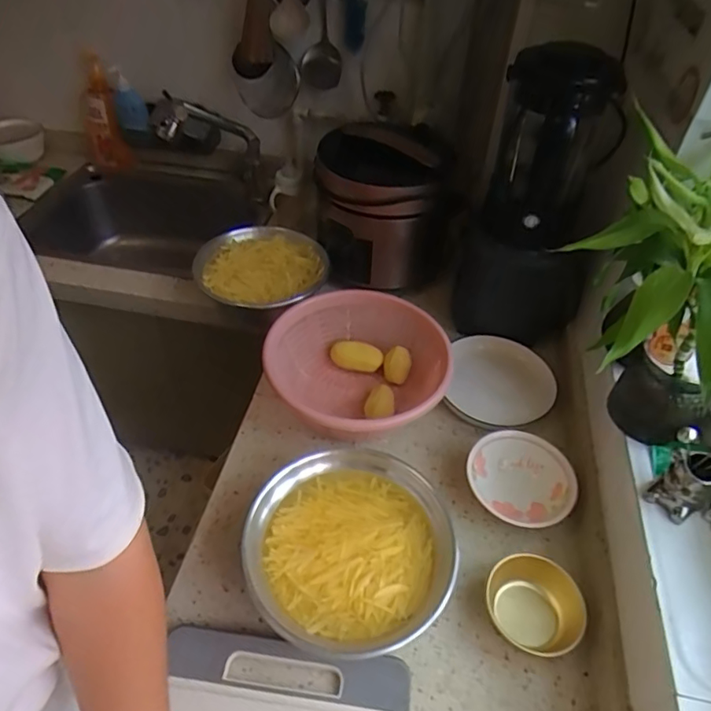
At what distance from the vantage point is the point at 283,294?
962 millimetres

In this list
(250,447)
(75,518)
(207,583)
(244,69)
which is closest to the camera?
(75,518)

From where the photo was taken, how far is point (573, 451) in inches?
32.84

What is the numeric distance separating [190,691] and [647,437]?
0.619m

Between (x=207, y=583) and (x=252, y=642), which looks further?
(x=207, y=583)

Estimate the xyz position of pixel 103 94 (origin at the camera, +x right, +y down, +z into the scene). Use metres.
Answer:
(-0.584, -0.604, 1.226)

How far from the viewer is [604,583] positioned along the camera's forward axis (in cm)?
63.5

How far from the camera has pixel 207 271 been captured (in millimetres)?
999

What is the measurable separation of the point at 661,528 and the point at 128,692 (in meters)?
0.554

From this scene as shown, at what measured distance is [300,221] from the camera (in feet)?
3.662

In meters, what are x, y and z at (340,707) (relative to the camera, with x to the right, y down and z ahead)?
(-0.017, 0.387, 0.582)

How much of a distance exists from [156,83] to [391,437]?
3.240 feet

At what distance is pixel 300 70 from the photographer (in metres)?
1.112

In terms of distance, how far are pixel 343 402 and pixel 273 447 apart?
5.81 inches

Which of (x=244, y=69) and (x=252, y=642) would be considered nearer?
(x=252, y=642)

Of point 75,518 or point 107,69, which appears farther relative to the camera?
point 107,69

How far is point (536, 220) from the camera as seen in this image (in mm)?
806

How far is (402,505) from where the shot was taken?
706 millimetres

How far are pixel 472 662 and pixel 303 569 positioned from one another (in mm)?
226

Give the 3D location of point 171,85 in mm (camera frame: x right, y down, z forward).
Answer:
(-419, -613, 1201)

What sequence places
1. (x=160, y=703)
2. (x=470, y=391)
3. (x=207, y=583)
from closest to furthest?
(x=160, y=703) → (x=207, y=583) → (x=470, y=391)

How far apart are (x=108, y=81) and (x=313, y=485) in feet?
3.506

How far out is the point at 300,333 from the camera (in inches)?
34.36
